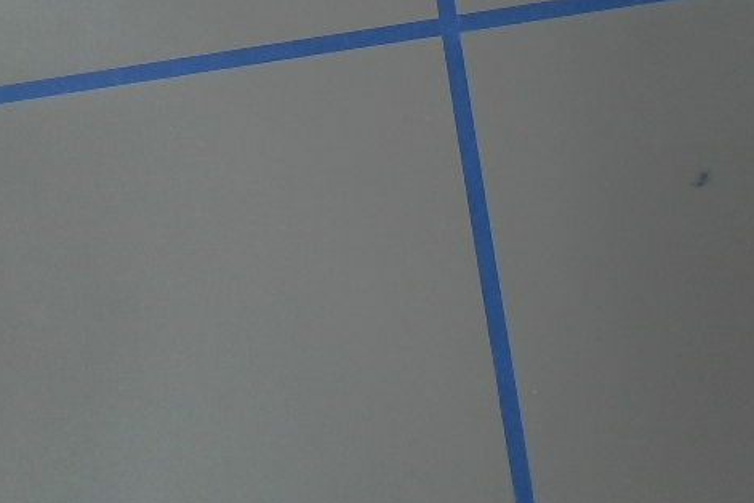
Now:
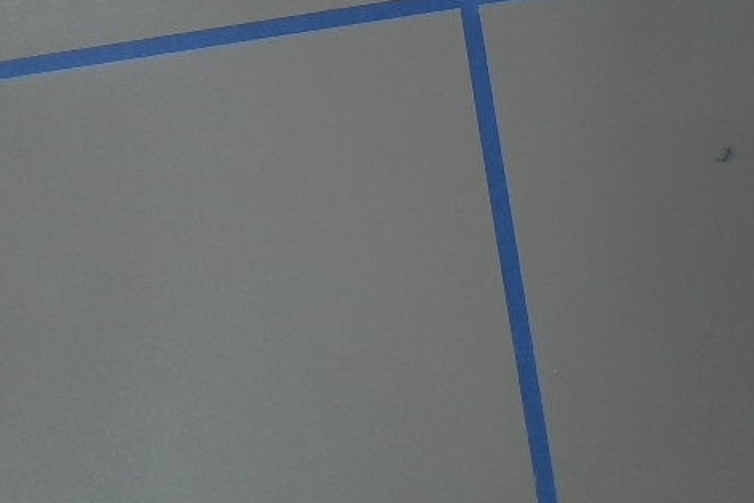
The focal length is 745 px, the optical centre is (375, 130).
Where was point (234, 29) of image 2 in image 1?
[221, 56]
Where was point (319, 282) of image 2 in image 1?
[304, 304]
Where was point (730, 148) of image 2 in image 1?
[705, 172]
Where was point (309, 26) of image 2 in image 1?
[295, 53]
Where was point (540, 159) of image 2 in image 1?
[519, 183]
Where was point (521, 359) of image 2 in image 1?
[501, 379]
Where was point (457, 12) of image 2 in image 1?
[438, 39]
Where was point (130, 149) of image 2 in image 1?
[119, 173]
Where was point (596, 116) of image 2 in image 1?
[574, 141]
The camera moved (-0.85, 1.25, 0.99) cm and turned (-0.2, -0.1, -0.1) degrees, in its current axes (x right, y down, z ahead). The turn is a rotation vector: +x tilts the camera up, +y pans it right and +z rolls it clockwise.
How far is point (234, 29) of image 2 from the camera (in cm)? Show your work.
In image 1: (221, 56)
Lens distortion: small
With the camera's turn undone = (221, 56) rotated by (0.2, 0.1, 0.1) degrees = (222, 53)
Disparity in y = 53 - 29 = 24 px
Pixels from centre = 53 - 130 = -77 px
Depth = (focal length * move down - pixels from centre * move ahead) / disparity = (745 * 1.25 - (-77) * 0.99) / 24 = (931.25 - (-76.23)) / 24 = 1007.48 / 24 = 42.0 cm
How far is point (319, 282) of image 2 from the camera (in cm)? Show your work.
In image 1: (304, 304)
Lens distortion: small
With the camera's turn undone = (304, 304) rotated by (0.2, 0.1, 0.1) degrees = (305, 301)
Disparity in y = 301 - 282 = 19 px
Pixels from centre = 301 - 130 = 171 px
Depth = (focal length * move down - pixels from centre * move ahead) / disparity = (745 * 1.25 - 171 * 0.99) / 19 = (931.25 - 169.29) / 19 = 761.96 / 19 = 40.1 cm
